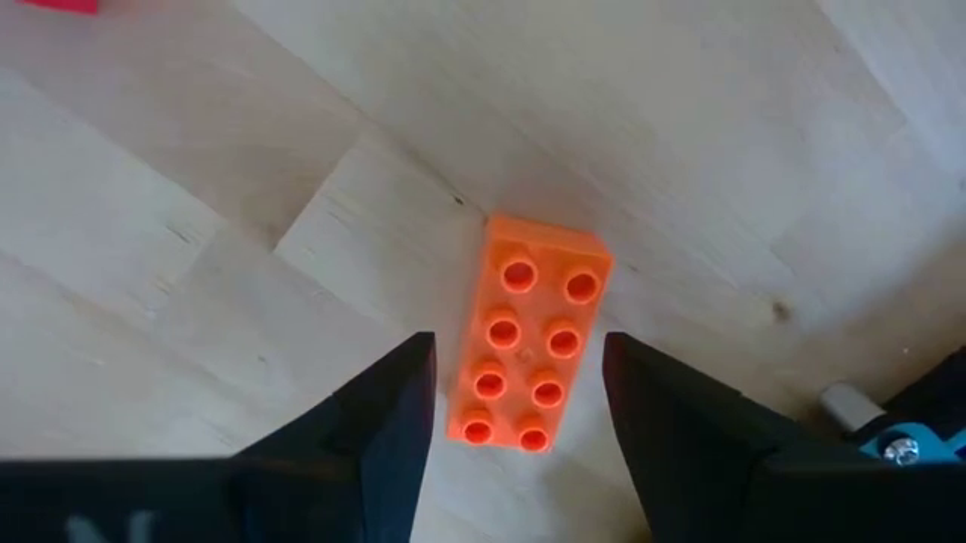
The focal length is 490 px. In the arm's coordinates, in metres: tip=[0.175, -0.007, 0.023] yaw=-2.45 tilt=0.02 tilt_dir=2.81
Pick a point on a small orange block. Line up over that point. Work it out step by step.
Small orange block: pixel (548, 263)
Where the gripper would land: (520, 306)
Gap right in the image: about 0.007 m
Gap up in the image: about 0.012 m
Image right, in the arm's axes = (cos(yaw), sin(yaw)) = (cos(-2.45), sin(-2.45)) = (-0.770, -0.638)
Image up, in the arm's axes = (-sin(yaw), cos(yaw)) = (0.638, -0.770)
Move = gap right * image right + gap up * image up = 0.007 * (-0.770, -0.638) + 0.012 * (0.638, -0.770) = (0.002, -0.014) m
New position = tip + move = (0.175, -0.007) + (0.002, -0.014) = (0.177, -0.021) m
Distance to move = sqrt(0.002^2 + (-0.014)^2) = 0.014 m
Lined up to begin with (within 0.02 m)? 0.014 < 0.02, so yes
